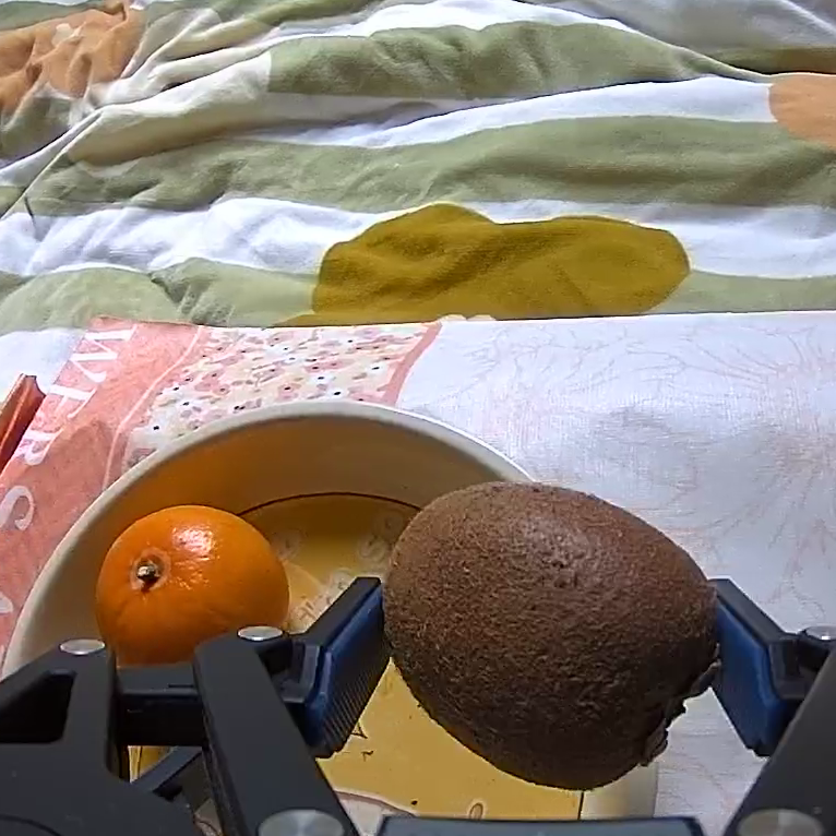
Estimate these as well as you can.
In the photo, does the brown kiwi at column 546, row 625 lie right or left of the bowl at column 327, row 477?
right
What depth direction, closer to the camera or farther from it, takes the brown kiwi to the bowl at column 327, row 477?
farther
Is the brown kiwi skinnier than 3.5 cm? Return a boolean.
false
